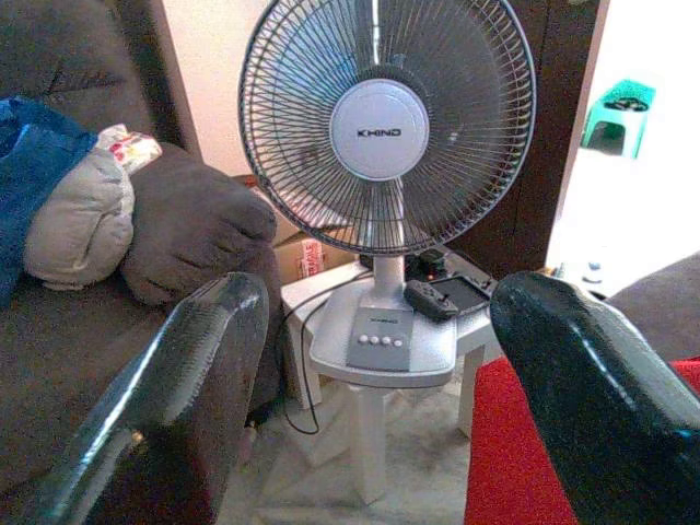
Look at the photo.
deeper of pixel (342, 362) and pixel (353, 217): pixel (342, 362)
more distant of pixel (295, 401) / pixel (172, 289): pixel (295, 401)
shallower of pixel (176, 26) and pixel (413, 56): pixel (413, 56)
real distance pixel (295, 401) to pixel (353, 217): 65 centimeters
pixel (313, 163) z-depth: 52 centimeters
